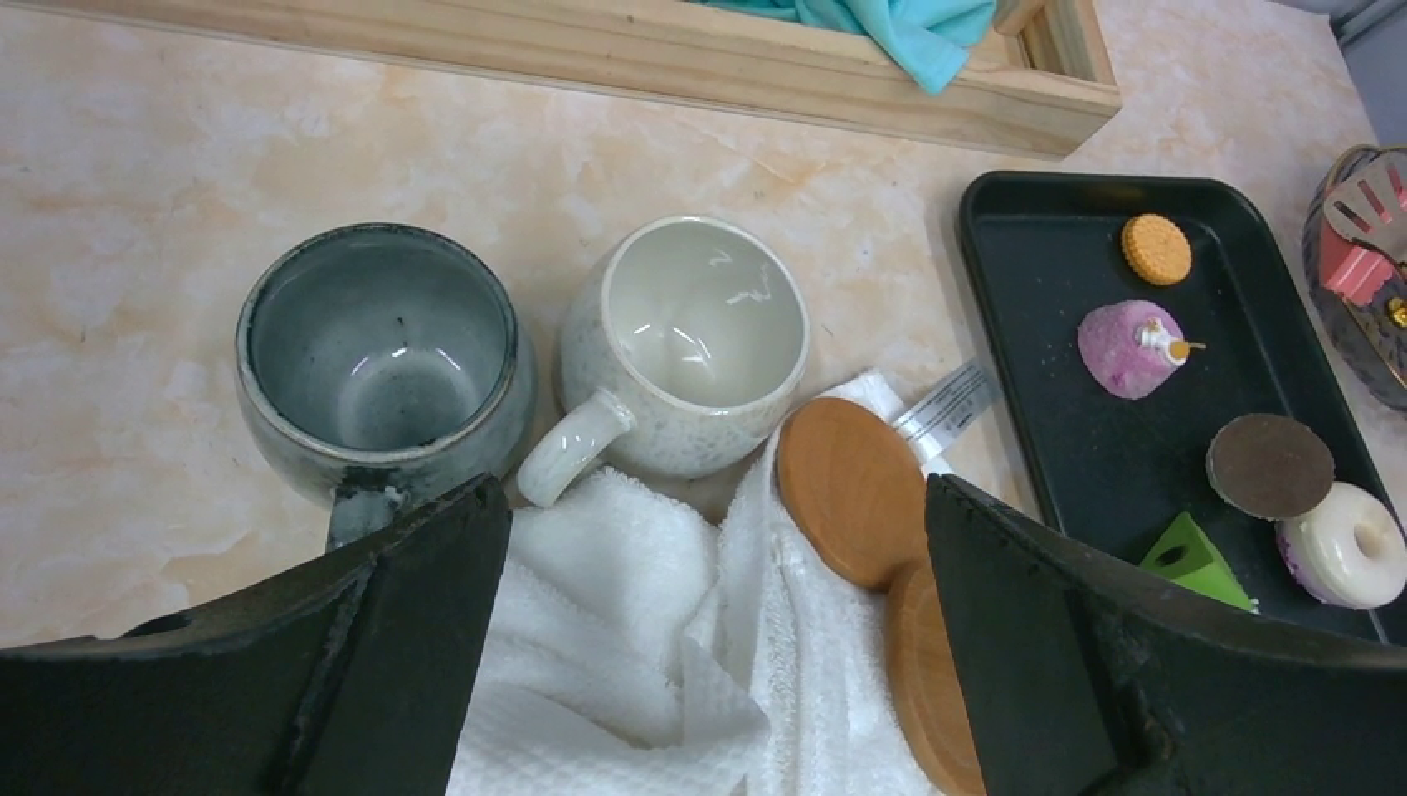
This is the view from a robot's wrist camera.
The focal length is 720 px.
If the image were cropped to keep only x < width / 2, would the pink sweet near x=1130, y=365 be cut out?
Answer:
yes
A person stands across from the camera looking straight at it. To that person, is the white mug near x=686, y=330 on the right or left side of the pink sweet?
Answer:
right
Left or right: which direction should I push the grey mug near x=384, y=347 to widen its gap from the photo's centre line?
Answer:
left
As a shutter curtain closes across the frame starting from the right, which is hidden last, the grey mug near x=384, y=347 or the white mug near x=686, y=330?
Answer:
the grey mug
